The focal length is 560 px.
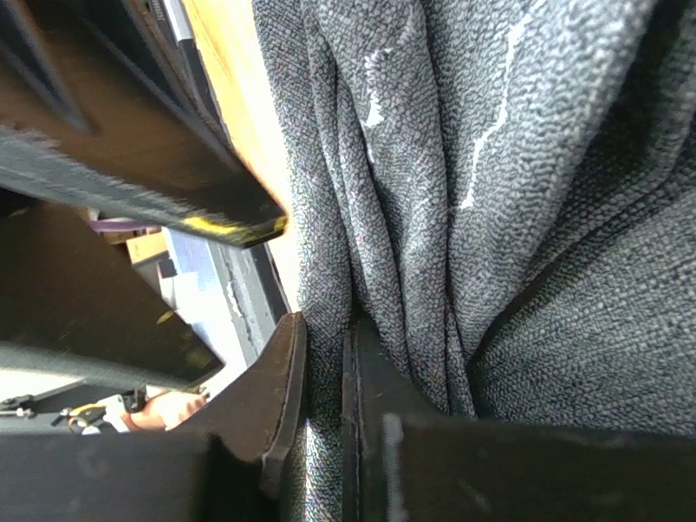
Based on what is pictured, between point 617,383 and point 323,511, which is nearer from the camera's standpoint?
point 617,383

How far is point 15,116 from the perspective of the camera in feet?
0.29

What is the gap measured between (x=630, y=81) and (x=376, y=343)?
6.6cm

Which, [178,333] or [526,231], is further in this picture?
[178,333]

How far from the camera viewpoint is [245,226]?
0.329 feet

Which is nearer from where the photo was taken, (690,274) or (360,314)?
(690,274)

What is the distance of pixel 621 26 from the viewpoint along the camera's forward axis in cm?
6.9

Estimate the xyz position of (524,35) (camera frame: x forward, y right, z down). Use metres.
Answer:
(0.086, 0.027, -0.034)

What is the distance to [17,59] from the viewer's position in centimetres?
10.0

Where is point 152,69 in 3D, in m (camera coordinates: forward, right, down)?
(0.114, -0.040, -0.040)

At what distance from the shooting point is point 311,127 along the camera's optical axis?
0.12 metres

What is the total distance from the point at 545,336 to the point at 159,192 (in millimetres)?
75

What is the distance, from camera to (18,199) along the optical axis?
0.15 m

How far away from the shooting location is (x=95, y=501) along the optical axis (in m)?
0.03

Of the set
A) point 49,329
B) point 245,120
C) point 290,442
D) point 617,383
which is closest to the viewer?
point 290,442

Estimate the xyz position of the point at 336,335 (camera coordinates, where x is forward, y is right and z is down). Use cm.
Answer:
(12.5, -0.3, 1.6)

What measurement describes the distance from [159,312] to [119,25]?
67 mm

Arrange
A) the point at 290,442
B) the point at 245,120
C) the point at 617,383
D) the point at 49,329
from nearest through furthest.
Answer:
the point at 290,442
the point at 617,383
the point at 49,329
the point at 245,120

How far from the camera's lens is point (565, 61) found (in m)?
0.08

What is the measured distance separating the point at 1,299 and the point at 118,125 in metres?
0.06

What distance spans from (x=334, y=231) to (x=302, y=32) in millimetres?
45

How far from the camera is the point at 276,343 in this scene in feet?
0.39

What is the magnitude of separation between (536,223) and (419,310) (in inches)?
1.40
